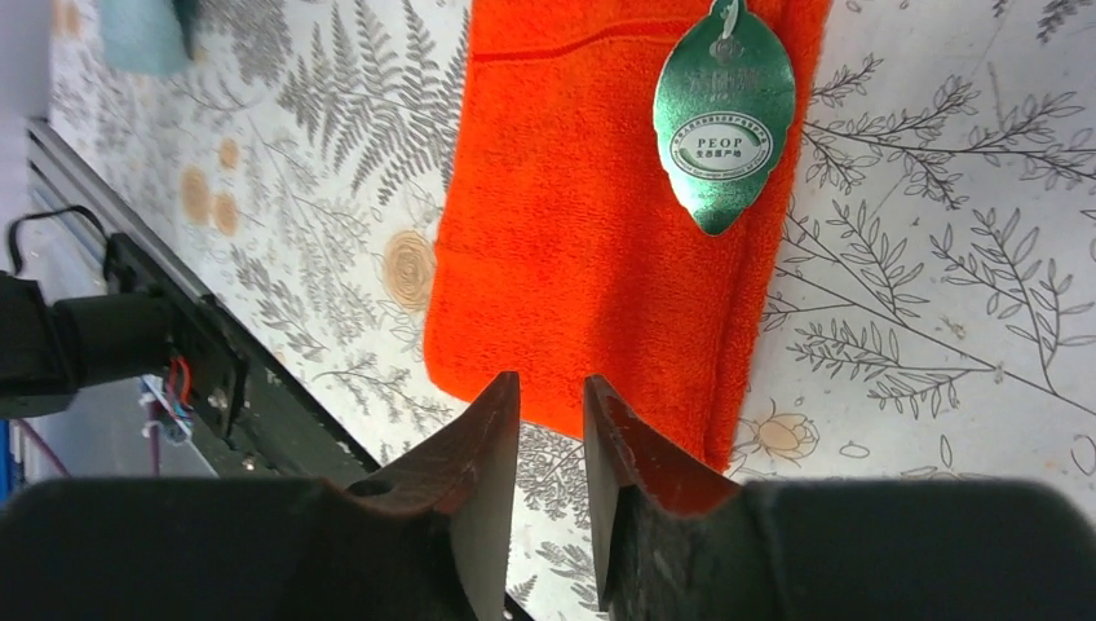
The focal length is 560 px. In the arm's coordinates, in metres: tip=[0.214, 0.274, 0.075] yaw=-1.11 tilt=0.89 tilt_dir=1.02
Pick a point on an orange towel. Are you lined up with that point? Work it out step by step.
Orange towel: pixel (587, 285)
Going straight down, the gripper lands at: (638, 345)
Offset right in the picture ≈ -0.019 m
Offset up in the picture ≈ 0.020 m
Picture right, in the arm's axes = (cos(yaw), sin(yaw)) = (cos(-1.11), sin(-1.11)) = (0.445, -0.896)
Picture up, in the arm's axes = (-sin(yaw), cos(yaw)) = (0.896, 0.445)
Move = offset right * picture right + offset up * picture up = -0.019 * (0.445, -0.896) + 0.020 * (0.896, 0.445) = (0.009, 0.026) m
Goal = tip + move = (0.214, 0.274) + (0.009, 0.026) = (0.223, 0.300) m
Length of the move = sqrt(0.009^2 + 0.026^2) = 0.028 m
Lined up (within 0.02 m)? 0.028 >= 0.02, so no
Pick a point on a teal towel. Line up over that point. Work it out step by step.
Teal towel: pixel (142, 25)
Going straight down, the gripper lands at: (638, 345)
Offset right in the picture ≈ -0.318 m
Offset up in the picture ≈ 0.158 m
Picture right, in the arm's axes = (cos(yaw), sin(yaw)) = (cos(-1.11), sin(-1.11)) = (0.445, -0.896)
Picture up, in the arm's axes = (-sin(yaw), cos(yaw)) = (0.896, 0.445)
Move = offset right * picture right + offset up * picture up = -0.318 * (0.445, -0.896) + 0.158 * (0.896, 0.445) = (0.000, 0.355) m
Goal = tip + move = (0.214, 0.274) + (0.000, 0.355) = (0.214, 0.629) m
Length of the move = sqrt(0.000^2 + 0.355^2) = 0.355 m
Lined up before moving (within 0.02 m)? 0.355 >= 0.02, so no
